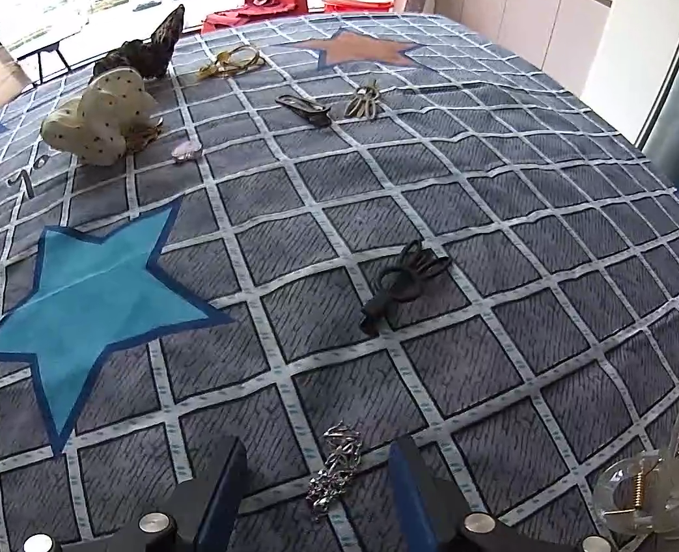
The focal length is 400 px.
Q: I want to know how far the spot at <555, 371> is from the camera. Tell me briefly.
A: Looks like 0.141 meters.
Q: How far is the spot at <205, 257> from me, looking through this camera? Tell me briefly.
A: Maybe 0.171 meters.
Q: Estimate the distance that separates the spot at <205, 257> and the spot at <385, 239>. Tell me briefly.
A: It comes to 0.080 meters.
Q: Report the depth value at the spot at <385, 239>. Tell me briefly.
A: Approximately 0.181 meters.
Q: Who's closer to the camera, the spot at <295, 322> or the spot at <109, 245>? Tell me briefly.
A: The spot at <295, 322> is in front.
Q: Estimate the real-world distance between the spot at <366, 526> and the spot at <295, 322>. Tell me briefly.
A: Roughly 0.078 meters in a straight line.
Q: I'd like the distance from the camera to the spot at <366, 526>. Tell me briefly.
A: That's 0.104 meters.
